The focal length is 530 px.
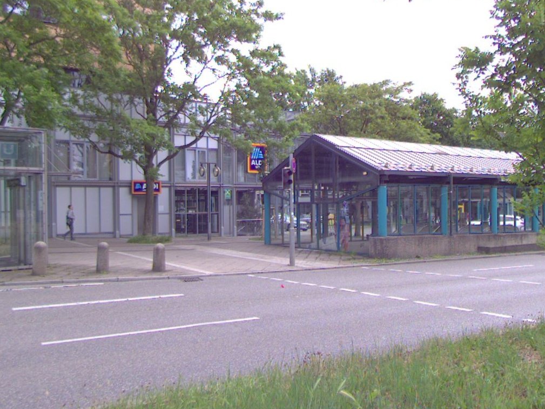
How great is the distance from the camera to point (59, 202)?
2792cm

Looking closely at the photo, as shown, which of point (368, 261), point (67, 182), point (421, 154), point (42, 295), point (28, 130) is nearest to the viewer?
point (42, 295)

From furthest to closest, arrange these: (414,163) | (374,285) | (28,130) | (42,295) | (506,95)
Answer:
(414,163) > (28,130) > (374,285) > (42,295) > (506,95)

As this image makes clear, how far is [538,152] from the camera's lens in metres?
4.89

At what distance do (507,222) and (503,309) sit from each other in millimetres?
17911

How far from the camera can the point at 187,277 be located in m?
13.1

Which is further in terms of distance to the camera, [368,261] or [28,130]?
[368,261]

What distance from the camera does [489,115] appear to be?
480cm

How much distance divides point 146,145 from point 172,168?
5815 mm

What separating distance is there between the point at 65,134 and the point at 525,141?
26.9 m

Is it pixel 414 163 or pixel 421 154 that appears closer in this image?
pixel 414 163

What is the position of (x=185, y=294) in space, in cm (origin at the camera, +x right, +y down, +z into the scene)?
(-160, 160, 982)

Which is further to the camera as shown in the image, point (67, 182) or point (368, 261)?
point (67, 182)

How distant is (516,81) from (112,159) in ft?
90.0

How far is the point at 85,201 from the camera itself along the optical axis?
94.2 feet

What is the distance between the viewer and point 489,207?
22.9 metres

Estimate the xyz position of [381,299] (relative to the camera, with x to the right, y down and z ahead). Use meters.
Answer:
(1.87, 1.56, 9.06)

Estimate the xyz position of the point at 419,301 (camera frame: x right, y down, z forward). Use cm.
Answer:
(242, 154, 873)

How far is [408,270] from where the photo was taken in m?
13.7

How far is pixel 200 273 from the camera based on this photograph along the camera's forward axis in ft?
45.4

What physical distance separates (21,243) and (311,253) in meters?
9.26

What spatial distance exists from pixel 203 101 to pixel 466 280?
78.8 ft

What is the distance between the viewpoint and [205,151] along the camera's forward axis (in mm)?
32960
